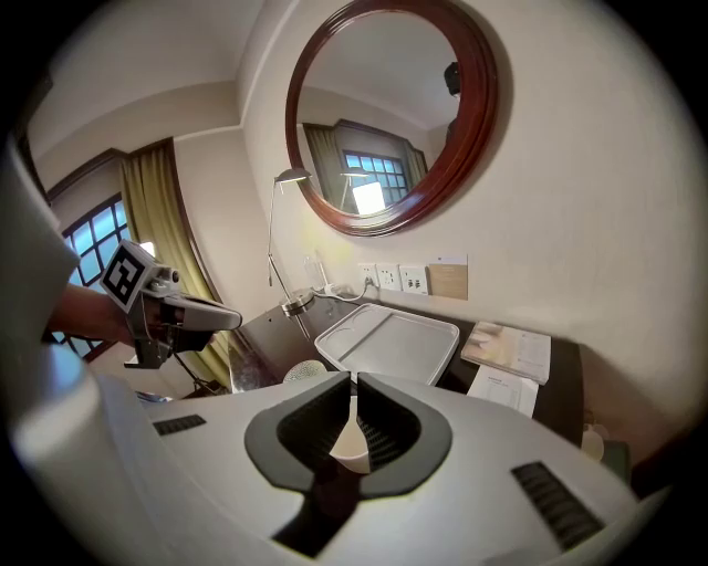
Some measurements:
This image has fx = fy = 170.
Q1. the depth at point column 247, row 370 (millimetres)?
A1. about 430 millimetres

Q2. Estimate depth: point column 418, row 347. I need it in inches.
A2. about 13.6 inches

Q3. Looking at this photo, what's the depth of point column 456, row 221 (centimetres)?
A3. about 32.2 centimetres

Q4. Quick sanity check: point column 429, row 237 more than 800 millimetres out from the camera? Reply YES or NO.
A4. NO

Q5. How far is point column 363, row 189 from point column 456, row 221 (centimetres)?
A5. about 28.1 centimetres

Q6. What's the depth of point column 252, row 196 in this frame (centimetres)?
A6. about 112.4 centimetres

